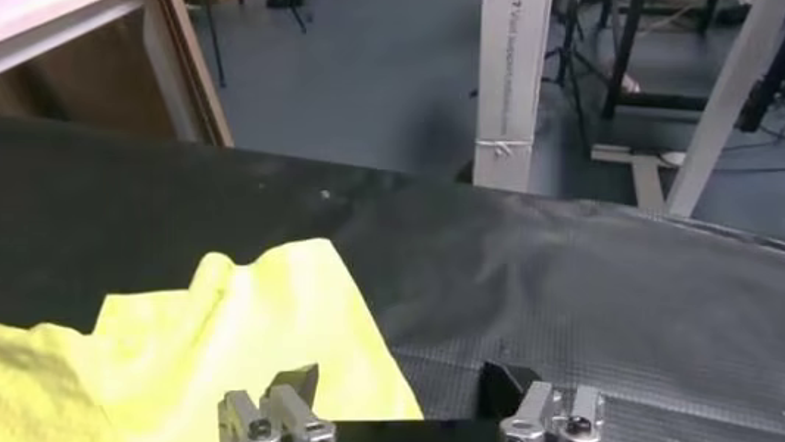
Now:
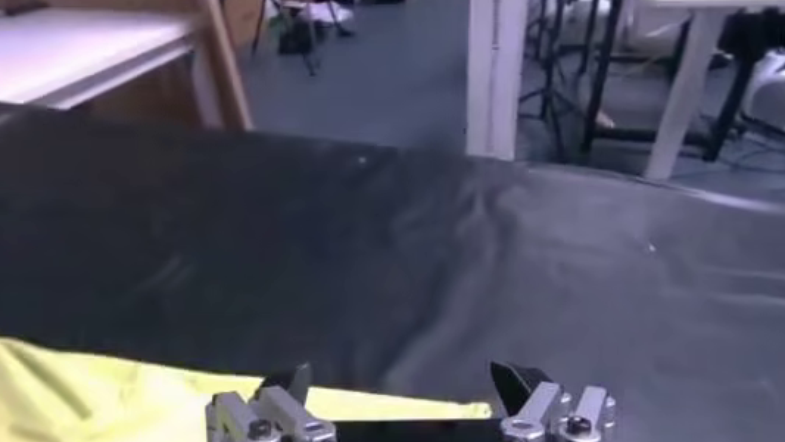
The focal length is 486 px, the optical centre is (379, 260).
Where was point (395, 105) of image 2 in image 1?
[395, 66]
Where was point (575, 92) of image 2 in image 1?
[594, 49]
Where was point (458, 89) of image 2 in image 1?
[465, 46]
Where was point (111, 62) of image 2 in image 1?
[23, 26]
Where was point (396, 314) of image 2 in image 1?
out of view
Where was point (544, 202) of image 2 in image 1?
[627, 292]
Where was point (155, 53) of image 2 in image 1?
[87, 13]
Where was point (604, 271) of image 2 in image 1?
out of view
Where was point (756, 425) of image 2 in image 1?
out of view
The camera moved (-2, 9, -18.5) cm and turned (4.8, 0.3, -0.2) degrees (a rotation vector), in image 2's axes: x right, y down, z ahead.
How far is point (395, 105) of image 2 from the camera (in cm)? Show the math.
Match in image 1: (395, 66)
Lens distortion: small
Corrected for the turn = (395, 66) rotated by (-4.8, -0.3, 0.2) degrees = (393, 112)
Shift in y = 112 - 105 = 7 px, too small to triangulate
Depth by eye: about 269.4 cm
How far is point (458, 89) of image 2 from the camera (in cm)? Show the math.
Match in image 1: (465, 46)
Lens distortion: small
Corrected for the turn = (465, 46) rotated by (-4.8, -0.3, 0.2) degrees = (460, 93)
Shift in y = 93 - 89 = 4 px, too small to triangulate
Depth by eye: about 283.4 cm
